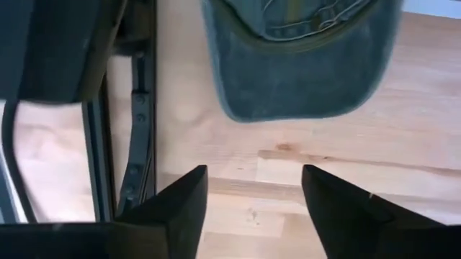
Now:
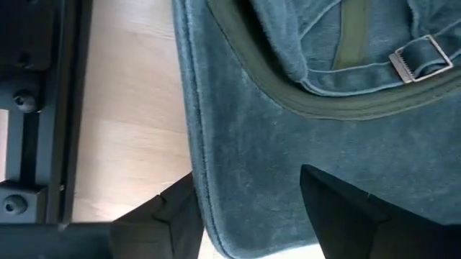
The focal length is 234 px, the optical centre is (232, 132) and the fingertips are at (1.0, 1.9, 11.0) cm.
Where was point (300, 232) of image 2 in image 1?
[268, 112]
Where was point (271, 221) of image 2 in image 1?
[251, 106]
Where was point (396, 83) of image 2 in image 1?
[313, 32]
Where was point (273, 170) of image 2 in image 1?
[250, 78]
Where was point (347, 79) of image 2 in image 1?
[288, 31]
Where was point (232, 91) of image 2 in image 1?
[227, 43]
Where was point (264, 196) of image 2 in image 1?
[248, 90]
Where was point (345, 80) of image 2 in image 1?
[287, 31]
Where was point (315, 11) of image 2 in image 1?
out of view
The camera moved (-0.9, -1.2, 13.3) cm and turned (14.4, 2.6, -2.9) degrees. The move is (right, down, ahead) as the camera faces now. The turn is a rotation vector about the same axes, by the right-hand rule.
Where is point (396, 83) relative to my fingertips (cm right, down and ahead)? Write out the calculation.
In image 1: (313, 32)
Lens distortion: small
With the camera's turn undone = (313, 32) rotated by (-14.4, -2.6, 2.9) degrees = (299, 100)
Disparity in x = 299 - 396 = -97 px
Pixels from centre = 299 - 232 = 67 px
Depth = (focal length · move right - pixels from centre · move ahead) / disparity = (234 · (-0.9) - 67 · 13.3) / (-97) = (-210.6 - 891.1) / (-97) = -1101.7 / (-97) = 11.4 cm
Right of the camera = (x - centre x) · depth / focal length = (396 - 232) · 11.4 / 234 = 8.0 cm
Down from the camera = (y - centre y) · depth / focal length = (83 - 132) · 11.4 / 234 = -2.4 cm
Offset = (right, down, depth) - fingertips = (8.0, -2.4, 11.4) - (1.0, 1.9, 11.0) = (7.0, -4.3, 0.4) cm
Would the fingertips close on that exact spot? no
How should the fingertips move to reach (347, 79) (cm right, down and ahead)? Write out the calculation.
In image 1: (288, 31)
Lens distortion: small
With the camera's turn undone = (288, 31) rotated by (-14.4, -2.6, 2.9) degrees = (277, 98)
Disparity in x = 277 - 347 = -70 px
Pixels from centre = 277 - 232 = 45 px
Depth = (focal length · move right - pixels from centre · move ahead) / disparity = (234 · (-0.9) - 45 · 13.3) / (-70) = (-210.6 - 598.5) / (-70) = -809.1 / (-70) = 11.6 cm
Right of the camera = (x - centre x) · depth / focal length = (347 - 232) · 11.6 / 234 = 5.7 cm
Down from the camera = (y - centre y) · depth / focal length = (79 - 132) · 11.6 / 234 = -2.6 cm
Offset = (right, down, depth) - fingertips = (5.7, -2.6, 11.6) - (1.0, 1.9, 11.0) = (4.7, -4.5, 0.6) cm
Would the fingertips close on that exact spot? no
